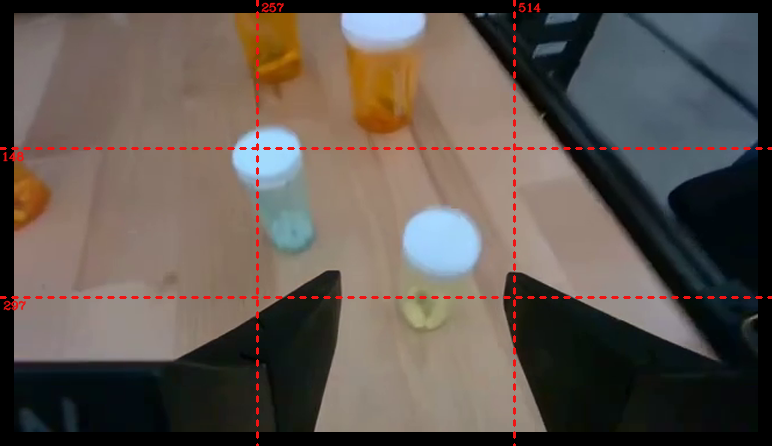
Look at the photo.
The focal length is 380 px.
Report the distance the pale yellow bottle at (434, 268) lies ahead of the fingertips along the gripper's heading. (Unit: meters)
Approximately 0.014 meters.
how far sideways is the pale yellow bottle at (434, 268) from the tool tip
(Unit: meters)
Right 0.004 meters.
